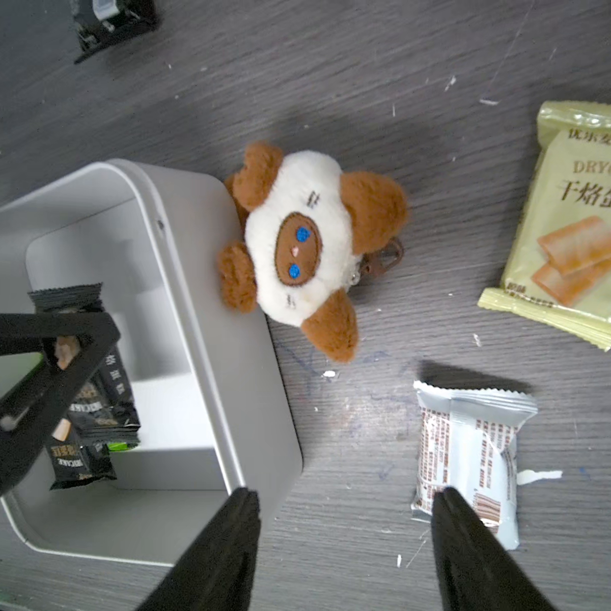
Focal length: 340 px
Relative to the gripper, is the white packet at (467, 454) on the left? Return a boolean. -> false
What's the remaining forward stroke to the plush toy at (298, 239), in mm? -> approximately 79 mm
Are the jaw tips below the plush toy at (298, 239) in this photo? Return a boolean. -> true
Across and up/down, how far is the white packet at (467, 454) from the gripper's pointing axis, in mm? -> 52 mm to the right, 44 mm down
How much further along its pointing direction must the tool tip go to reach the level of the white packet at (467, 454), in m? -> approximately 0.06 m
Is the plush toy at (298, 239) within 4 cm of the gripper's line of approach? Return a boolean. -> false
